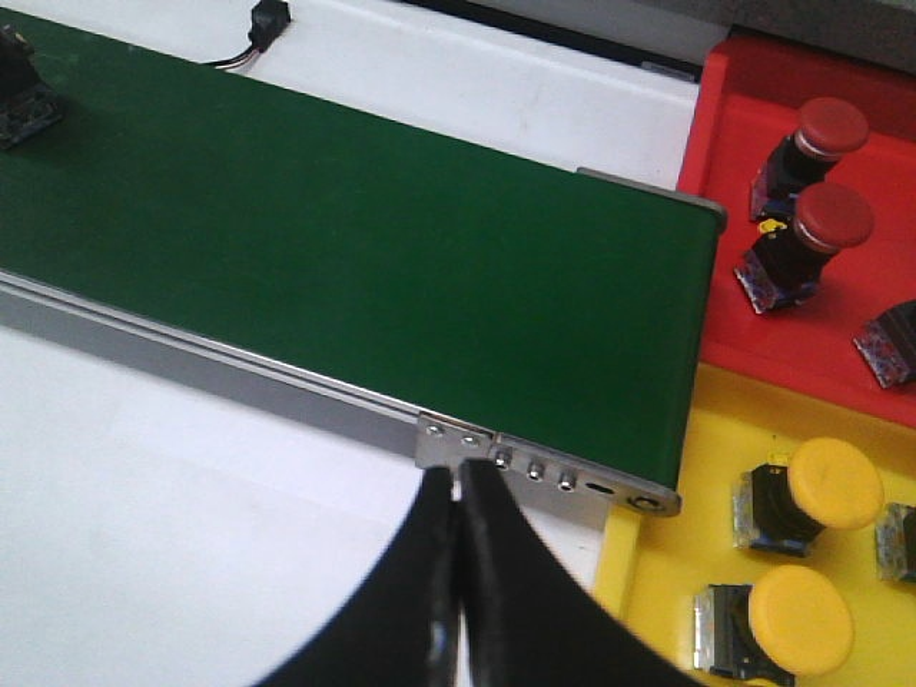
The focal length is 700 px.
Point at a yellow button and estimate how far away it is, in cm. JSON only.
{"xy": [799, 616], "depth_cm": 25.9}
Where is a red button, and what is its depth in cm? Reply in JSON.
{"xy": [835, 128], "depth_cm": 37.6}
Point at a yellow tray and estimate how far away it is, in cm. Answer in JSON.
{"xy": [660, 561], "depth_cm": 34.0}
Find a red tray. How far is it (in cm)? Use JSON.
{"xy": [759, 79], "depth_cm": 47.8}
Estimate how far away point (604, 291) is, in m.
0.330
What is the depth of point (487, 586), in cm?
7.8
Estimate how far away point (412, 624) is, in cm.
7.0
